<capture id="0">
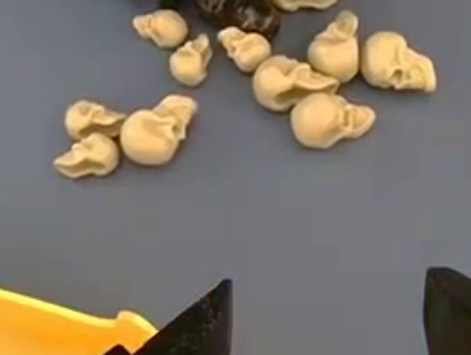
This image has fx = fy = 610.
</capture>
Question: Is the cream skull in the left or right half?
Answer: right

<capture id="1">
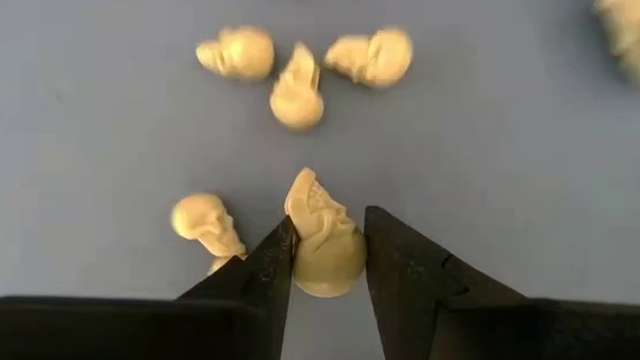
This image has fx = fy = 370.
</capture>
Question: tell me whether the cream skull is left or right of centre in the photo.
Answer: left

